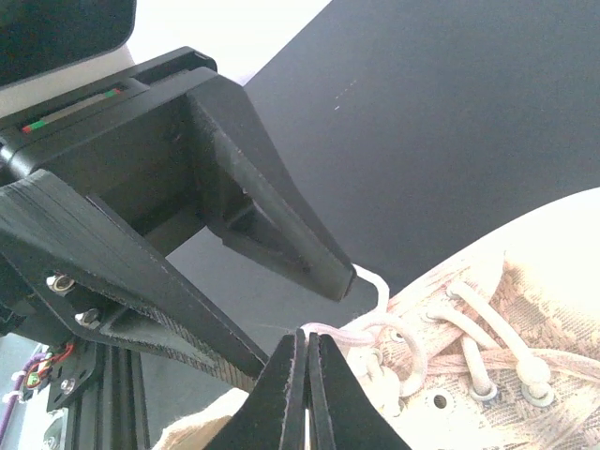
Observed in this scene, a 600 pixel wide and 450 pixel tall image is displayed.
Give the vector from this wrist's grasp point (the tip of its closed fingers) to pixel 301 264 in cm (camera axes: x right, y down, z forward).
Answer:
(-0.1, -2.0, 2.8)

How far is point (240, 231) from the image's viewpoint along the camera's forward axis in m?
0.145

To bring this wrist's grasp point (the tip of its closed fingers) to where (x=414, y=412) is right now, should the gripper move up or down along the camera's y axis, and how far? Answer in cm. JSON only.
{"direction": "down", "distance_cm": 3.7}

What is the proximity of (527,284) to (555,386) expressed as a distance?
4.7cm

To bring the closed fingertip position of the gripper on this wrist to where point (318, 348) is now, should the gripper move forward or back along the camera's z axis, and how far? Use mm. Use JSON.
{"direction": "back", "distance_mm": 18}

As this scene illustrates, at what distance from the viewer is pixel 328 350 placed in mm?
76

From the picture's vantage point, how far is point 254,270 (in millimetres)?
320

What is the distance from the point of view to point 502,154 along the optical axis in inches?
9.41

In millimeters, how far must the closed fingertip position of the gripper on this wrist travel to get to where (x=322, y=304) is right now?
162

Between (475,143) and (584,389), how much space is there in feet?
0.601

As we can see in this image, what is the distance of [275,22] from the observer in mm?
659

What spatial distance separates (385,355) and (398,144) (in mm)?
202

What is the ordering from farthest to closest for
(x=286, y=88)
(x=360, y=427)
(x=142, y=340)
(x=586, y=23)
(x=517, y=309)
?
(x=286, y=88)
(x=586, y=23)
(x=517, y=309)
(x=142, y=340)
(x=360, y=427)

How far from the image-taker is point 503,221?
212 mm

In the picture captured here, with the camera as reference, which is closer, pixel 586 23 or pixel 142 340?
pixel 142 340

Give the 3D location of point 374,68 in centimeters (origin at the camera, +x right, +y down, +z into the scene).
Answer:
(8.6, -17.3, 40.1)

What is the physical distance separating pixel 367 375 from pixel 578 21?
300 mm

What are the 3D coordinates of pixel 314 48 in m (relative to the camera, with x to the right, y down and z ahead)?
(0.027, -0.263, 0.540)

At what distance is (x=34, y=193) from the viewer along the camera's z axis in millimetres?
85

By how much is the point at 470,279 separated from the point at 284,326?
14.6 centimetres

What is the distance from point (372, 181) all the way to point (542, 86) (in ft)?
0.435

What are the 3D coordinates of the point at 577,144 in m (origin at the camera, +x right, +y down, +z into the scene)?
(0.164, -0.048, 0.212)

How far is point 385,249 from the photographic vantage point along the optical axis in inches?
9.84

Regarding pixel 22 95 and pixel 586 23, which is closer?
pixel 22 95

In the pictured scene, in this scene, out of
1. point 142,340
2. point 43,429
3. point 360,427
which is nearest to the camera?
point 360,427

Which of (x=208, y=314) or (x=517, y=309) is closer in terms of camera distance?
(x=208, y=314)

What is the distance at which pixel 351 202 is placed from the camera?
0.978 ft
